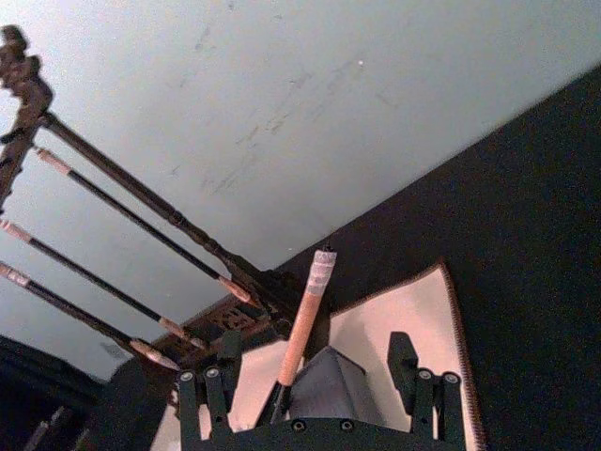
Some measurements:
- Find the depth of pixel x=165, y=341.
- 18.5 inches.
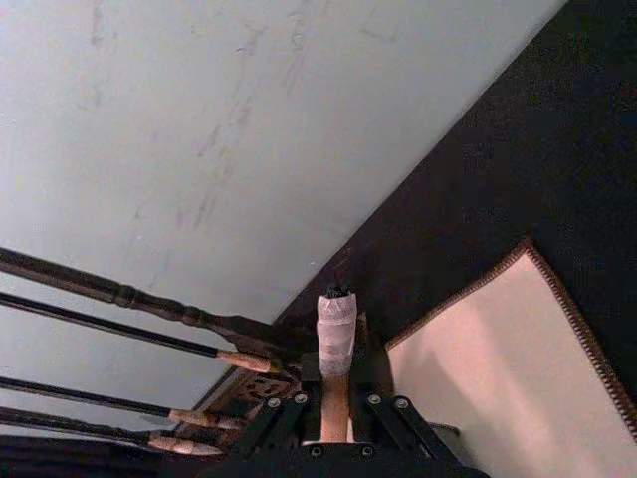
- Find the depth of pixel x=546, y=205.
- 9.3 inches.
